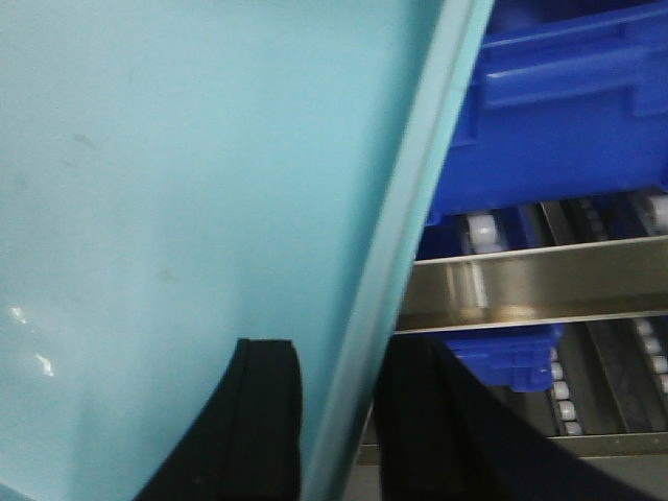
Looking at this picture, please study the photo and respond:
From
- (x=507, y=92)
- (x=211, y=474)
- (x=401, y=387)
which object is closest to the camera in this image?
(x=211, y=474)

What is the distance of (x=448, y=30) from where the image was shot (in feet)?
0.386

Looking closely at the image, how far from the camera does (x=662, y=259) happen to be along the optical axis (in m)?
0.395

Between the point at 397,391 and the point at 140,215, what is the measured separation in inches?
4.33

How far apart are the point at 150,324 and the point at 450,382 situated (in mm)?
110

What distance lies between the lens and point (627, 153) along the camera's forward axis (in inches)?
14.60

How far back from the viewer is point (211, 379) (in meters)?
0.163

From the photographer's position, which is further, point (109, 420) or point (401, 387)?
point (109, 420)

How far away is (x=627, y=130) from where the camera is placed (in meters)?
0.355

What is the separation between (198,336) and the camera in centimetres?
16.4

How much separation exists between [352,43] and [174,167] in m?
0.066

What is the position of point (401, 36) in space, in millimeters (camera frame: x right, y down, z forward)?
(18, -53, 138)

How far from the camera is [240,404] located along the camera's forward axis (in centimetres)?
8.4

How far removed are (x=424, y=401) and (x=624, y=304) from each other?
396 millimetres

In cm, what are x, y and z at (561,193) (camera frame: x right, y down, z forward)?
(17.5, -3.0, 39.9)

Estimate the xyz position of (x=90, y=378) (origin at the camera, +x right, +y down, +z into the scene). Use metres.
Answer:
(-0.081, 0.048, 0.172)

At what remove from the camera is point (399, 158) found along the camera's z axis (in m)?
0.130

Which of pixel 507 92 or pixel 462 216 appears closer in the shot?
pixel 507 92

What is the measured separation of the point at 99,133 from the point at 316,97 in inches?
2.79

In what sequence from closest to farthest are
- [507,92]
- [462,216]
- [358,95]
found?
[358,95] < [507,92] < [462,216]

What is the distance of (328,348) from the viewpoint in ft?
0.479

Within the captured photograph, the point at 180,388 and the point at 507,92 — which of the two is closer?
the point at 180,388
